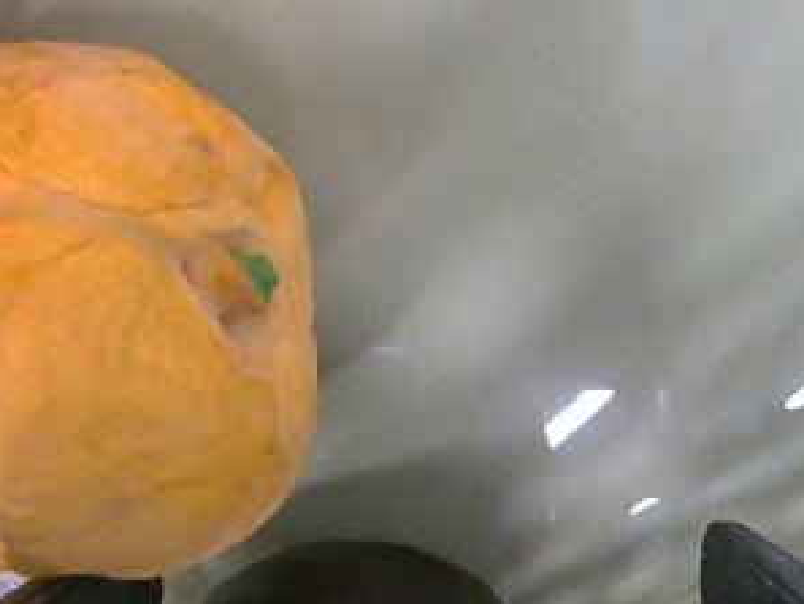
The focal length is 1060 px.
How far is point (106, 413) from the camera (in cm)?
10.4
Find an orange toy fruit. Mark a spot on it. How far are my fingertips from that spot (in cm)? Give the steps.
Where the fingertips would meet: pixel (424, 546), depth ≈ 14.9 cm
Orange toy fruit: pixel (25, 350), depth ≈ 10.0 cm
Forward = object depth − fingertip depth = 10.0 − 14.9 = -4.9 cm
Right of the fingertips ≈ -3.7 cm
Down from the fingertips ≈ -2.5 cm
Straight-line distance = √(forward² + right² + down²) = √((-4.9)² + (-3.7)² + (-2.5)²) = 6.6 cm
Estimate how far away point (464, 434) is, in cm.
15.8
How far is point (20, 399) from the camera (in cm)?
10.0
